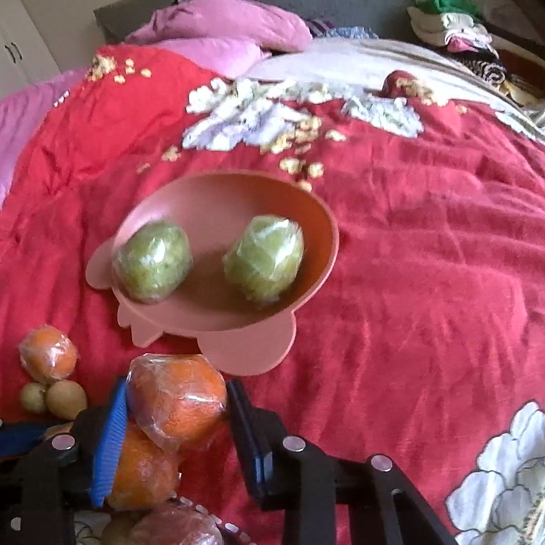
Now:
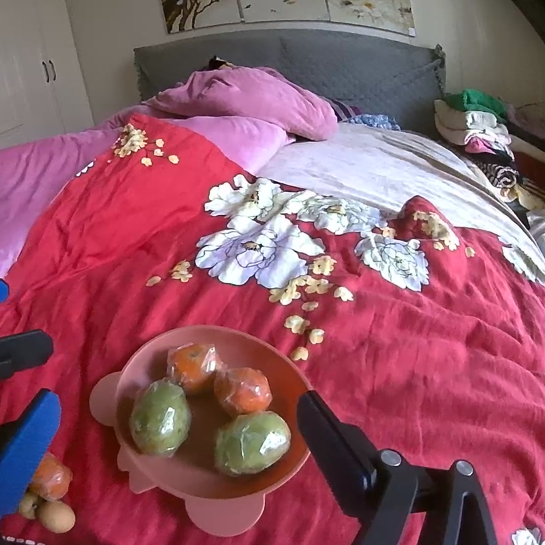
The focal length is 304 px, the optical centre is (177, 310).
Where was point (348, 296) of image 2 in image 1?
[341, 137]
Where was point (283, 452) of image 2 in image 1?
[302, 263]
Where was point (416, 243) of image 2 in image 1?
[403, 100]
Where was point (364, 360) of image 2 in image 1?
[372, 182]
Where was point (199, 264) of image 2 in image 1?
[186, 146]
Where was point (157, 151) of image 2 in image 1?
[128, 70]
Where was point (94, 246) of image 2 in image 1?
[83, 161]
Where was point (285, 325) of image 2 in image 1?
[280, 167]
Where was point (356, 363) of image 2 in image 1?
[365, 185]
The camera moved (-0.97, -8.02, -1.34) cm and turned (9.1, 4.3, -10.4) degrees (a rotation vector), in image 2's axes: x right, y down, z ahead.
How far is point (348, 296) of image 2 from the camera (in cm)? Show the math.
In image 1: (341, 137)
Lens distortion: too large to triangulate
Depth by eye ≈ 25.9 cm
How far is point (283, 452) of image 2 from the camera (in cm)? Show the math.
In image 1: (302, 263)
Lens distortion: too large to triangulate
Depth by eye ≈ 16.8 cm
